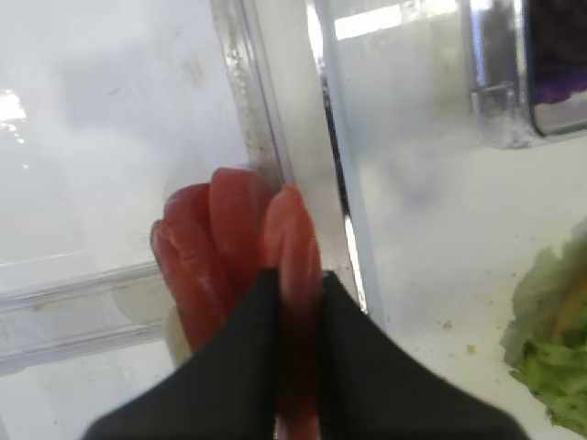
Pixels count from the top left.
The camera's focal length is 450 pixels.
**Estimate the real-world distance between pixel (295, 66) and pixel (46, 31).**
10 cm

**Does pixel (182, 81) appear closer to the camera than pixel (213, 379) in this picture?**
no

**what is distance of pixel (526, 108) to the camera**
13 cm

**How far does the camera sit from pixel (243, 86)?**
19 cm

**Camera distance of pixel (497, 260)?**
20 cm

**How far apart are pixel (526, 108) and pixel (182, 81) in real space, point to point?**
13 cm

